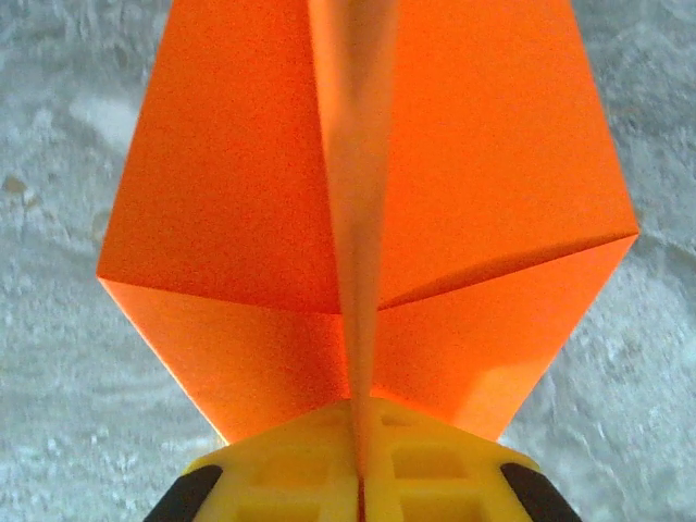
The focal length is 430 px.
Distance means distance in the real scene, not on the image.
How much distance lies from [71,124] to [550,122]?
0.365 feet

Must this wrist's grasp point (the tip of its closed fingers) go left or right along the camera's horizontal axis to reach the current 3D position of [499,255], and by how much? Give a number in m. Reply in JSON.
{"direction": "right", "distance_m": 0.022}

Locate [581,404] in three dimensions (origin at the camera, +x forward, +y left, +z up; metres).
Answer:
(0.154, -0.083, -0.052)

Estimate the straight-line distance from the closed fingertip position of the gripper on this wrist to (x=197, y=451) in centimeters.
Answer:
6.6

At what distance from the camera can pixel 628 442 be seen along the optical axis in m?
0.161

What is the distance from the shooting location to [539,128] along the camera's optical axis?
0.070m

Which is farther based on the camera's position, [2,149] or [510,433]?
[510,433]

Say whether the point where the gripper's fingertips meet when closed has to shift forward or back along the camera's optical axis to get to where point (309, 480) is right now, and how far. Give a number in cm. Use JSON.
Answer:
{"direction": "back", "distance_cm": 3.2}

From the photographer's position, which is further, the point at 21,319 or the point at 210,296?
the point at 21,319

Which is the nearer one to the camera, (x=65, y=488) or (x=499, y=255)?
(x=499, y=255)

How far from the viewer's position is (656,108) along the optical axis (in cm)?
13.6

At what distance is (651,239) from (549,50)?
0.354 ft

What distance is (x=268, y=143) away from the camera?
68 millimetres

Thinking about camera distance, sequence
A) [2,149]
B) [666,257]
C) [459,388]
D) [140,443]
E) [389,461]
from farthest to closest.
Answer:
[666,257] > [140,443] > [2,149] > [459,388] > [389,461]

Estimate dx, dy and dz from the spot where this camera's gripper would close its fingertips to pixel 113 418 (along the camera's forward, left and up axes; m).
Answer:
(0.030, 0.071, -0.011)

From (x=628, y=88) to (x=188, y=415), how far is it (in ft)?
0.556

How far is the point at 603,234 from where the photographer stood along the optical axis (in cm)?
7.1

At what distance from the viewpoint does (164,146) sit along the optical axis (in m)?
0.067

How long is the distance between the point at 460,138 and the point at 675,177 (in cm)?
11.9

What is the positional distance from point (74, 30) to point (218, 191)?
7.5cm

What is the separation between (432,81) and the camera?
6.8 cm

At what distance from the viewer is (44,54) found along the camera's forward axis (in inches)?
4.06

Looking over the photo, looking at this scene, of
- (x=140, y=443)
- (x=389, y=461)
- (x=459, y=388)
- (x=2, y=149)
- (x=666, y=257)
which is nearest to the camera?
(x=389, y=461)

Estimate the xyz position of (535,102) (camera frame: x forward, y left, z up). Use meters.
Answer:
(0.070, -0.030, 0.026)

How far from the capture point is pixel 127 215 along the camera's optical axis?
0.066m

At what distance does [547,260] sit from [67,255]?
116 millimetres

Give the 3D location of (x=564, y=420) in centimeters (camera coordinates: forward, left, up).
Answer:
(15.4, -7.7, -5.8)
